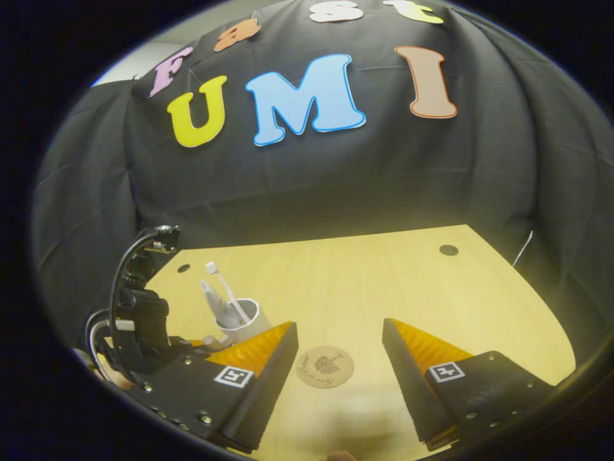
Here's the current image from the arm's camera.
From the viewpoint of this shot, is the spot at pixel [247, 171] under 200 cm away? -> yes
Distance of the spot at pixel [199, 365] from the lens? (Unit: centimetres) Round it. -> Approximately 7 cm.
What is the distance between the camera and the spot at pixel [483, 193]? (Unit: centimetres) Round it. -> Close to 45 cm.
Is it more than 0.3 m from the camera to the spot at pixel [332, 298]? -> yes
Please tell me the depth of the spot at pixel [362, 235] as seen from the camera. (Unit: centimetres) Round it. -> Its depth is about 64 cm.
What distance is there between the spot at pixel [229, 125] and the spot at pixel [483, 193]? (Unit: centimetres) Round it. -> About 89 cm, straight-line.
